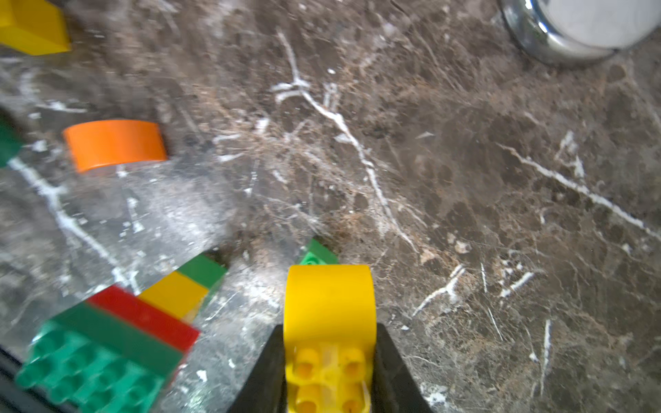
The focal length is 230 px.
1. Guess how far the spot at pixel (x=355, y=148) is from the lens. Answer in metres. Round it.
I'd estimate 0.22 m.
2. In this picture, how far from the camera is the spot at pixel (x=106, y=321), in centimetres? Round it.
Depth: 13 cm.
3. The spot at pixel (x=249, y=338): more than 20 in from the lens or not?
nope
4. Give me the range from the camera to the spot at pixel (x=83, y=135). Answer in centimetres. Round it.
It's roughly 17 cm from the lens.
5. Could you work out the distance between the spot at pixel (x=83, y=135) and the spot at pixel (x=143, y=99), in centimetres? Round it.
~6 cm
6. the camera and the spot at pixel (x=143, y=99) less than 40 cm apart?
yep
